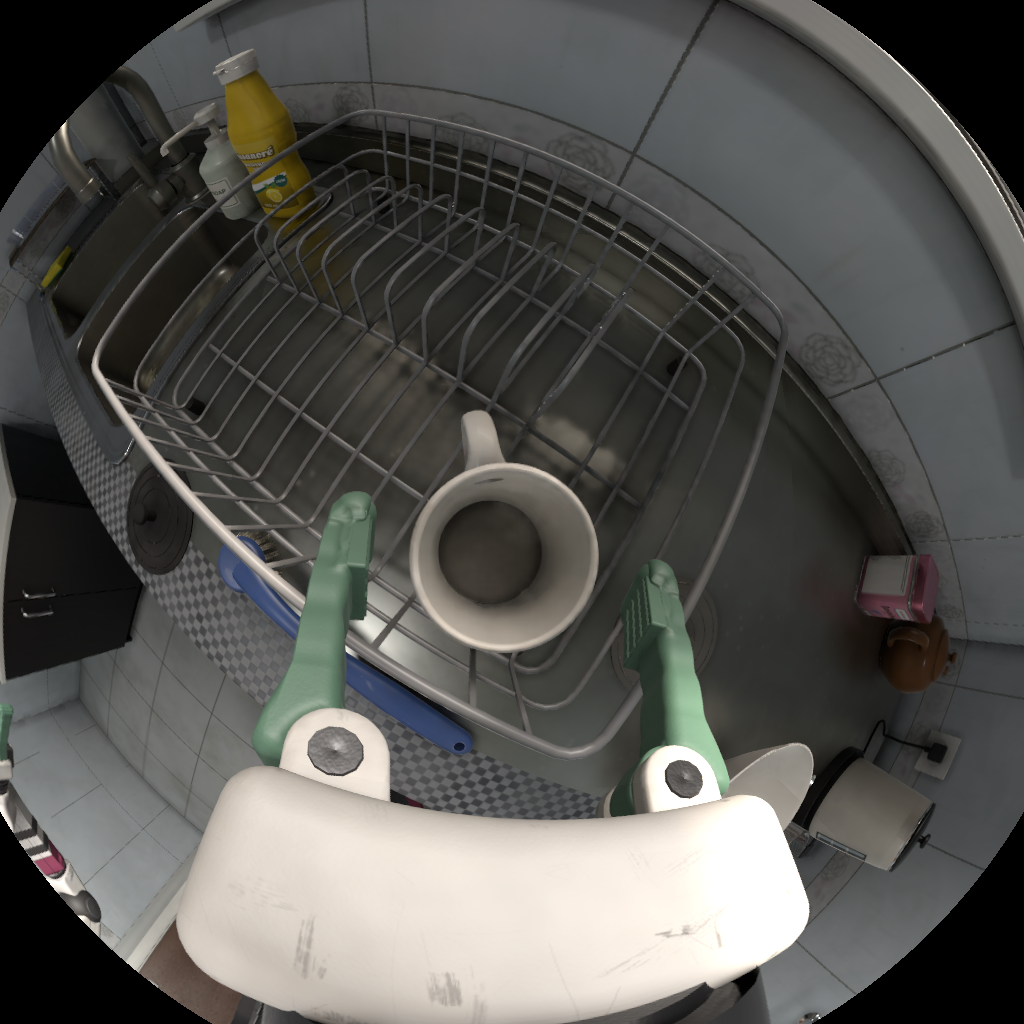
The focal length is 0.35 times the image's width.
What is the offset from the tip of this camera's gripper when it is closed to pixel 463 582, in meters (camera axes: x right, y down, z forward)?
(-0.030, 0.028, 0.093)

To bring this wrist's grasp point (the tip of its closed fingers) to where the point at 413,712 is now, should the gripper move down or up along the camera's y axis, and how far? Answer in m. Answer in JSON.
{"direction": "down", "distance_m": 0.129}

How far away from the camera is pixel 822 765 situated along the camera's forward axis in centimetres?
30.2

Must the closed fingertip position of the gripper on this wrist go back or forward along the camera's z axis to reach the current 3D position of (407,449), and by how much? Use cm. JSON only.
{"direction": "forward", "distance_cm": 10.2}

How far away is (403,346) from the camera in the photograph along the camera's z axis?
266 millimetres

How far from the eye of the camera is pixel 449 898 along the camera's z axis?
21mm

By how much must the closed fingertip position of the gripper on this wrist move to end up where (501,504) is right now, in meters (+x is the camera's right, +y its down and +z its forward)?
(-0.005, -0.023, 0.101)

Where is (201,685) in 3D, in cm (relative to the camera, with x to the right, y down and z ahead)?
(-116.1, 64.9, 86.5)

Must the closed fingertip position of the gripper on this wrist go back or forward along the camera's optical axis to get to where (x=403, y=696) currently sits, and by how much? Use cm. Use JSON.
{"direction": "forward", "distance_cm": 9.3}

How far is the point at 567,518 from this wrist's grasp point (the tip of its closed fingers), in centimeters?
4.5

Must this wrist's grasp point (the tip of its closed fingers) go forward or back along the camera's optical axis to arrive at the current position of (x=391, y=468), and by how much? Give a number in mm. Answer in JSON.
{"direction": "forward", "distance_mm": 100}

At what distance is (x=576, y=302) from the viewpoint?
0.956 ft

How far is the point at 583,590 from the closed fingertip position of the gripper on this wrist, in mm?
38

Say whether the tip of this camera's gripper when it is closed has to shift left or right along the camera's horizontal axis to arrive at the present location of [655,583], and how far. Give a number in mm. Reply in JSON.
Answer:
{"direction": "right", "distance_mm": 54}

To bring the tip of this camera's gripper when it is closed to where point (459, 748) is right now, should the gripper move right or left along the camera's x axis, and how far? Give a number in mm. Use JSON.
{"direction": "left", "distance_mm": 40}

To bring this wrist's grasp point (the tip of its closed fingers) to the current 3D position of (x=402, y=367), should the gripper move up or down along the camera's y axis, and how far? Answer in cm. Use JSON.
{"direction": "up", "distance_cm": 13.5}

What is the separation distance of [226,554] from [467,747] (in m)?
0.232

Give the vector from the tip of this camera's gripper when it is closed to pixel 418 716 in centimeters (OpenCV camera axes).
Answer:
(-6.7, 13.2, 9.3)
